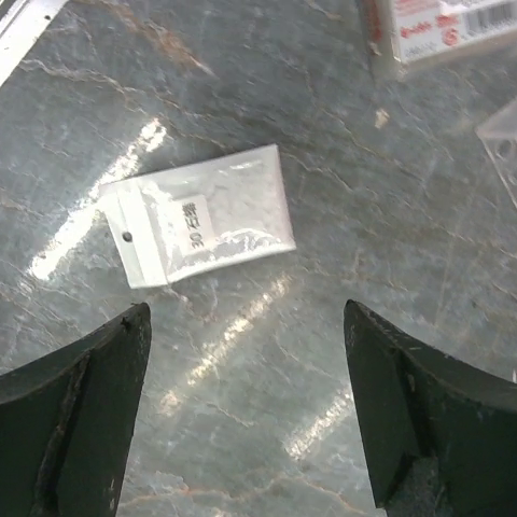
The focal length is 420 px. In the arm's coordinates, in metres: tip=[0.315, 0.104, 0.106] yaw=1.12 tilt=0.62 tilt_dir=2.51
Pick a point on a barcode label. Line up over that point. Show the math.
Barcode label: at (498, 16)
Spot straight below the gripper: (226, 255)
Offset right in the picture: about 0.124 m
Offset up in the picture: about 0.116 m
Picture right, in the arm's axes = (cos(yaw), sin(yaw)) = (cos(1.12), sin(1.12)) = (0.436, 0.900)
Picture up, in the arm's axes = (-sin(yaw), cos(yaw)) = (-0.900, 0.436)
Move = offset right * picture right + offset up * picture up = 0.124 * (0.436, 0.900) + 0.116 * (-0.900, 0.436) = (-0.050, 0.162) m
Target = tip + move = (0.315, 0.104) + (-0.050, 0.162) = (0.265, 0.266) m
Length of the move = sqrt((-0.050)^2 + 0.162^2) = 0.170 m
Lined up before moving (within 0.02 m)? 0.170 >= 0.02, so no
